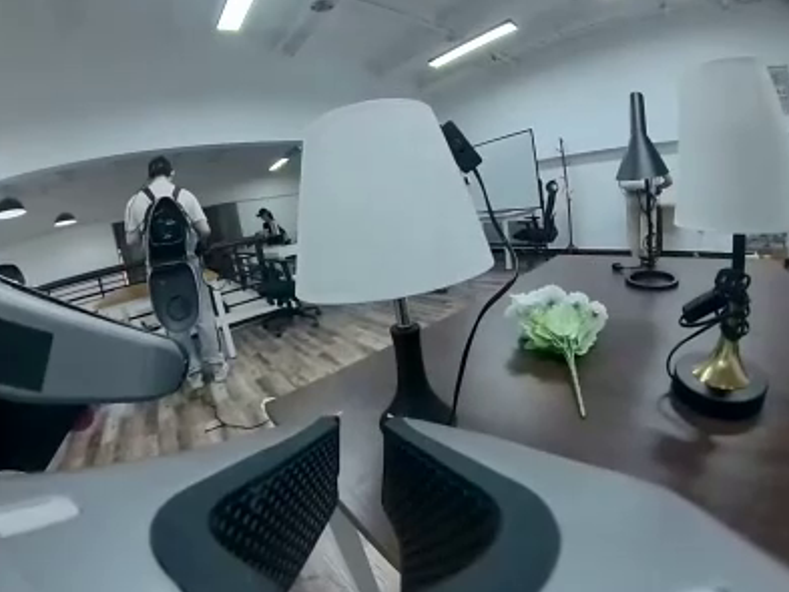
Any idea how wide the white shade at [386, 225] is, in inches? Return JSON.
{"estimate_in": 6.2}
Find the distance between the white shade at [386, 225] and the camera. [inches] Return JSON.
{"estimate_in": 9.6}
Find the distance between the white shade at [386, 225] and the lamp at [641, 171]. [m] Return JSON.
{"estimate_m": 0.766}
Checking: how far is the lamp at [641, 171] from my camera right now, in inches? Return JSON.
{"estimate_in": 22.9}
